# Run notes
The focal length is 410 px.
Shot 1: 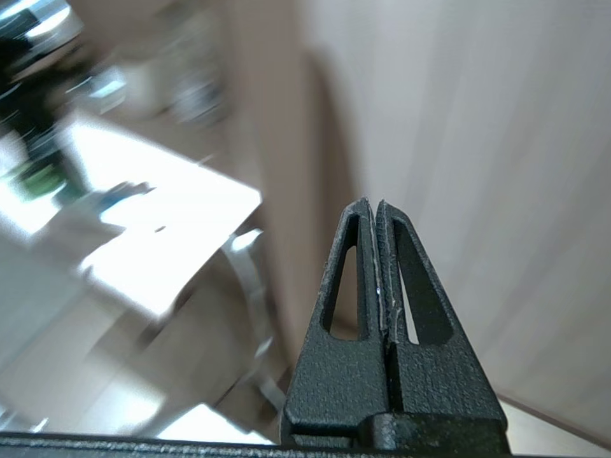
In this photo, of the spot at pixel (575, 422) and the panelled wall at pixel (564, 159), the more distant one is the spot at pixel (575, 422).
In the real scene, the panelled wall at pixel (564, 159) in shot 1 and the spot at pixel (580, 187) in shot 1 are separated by 0.049 metres, point to point.
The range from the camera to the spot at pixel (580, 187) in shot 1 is 0.517 metres.
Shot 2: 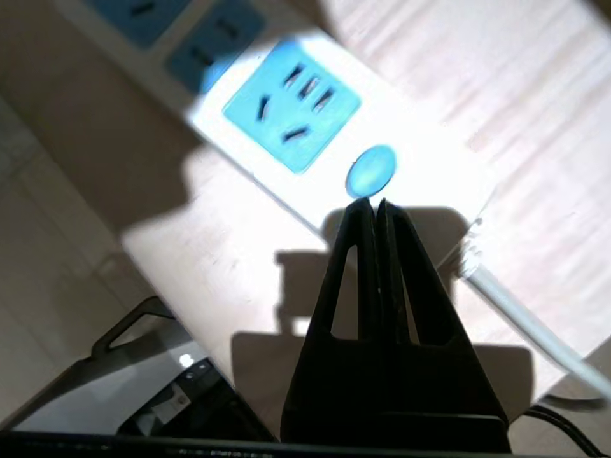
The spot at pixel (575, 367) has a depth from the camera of 0.135 metres.
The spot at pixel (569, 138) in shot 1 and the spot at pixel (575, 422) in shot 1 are 0.784 metres apart.
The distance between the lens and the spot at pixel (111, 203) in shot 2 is 0.162 metres.
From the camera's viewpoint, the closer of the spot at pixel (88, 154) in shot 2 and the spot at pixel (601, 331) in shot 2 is the spot at pixel (601, 331) in shot 2.
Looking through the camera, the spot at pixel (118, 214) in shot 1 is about 0.584 metres away.
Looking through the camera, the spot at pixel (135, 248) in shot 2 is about 0.160 metres away.
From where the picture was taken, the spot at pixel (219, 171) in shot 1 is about 0.646 metres away.
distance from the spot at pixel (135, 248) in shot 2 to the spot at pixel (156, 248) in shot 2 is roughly 0.008 metres
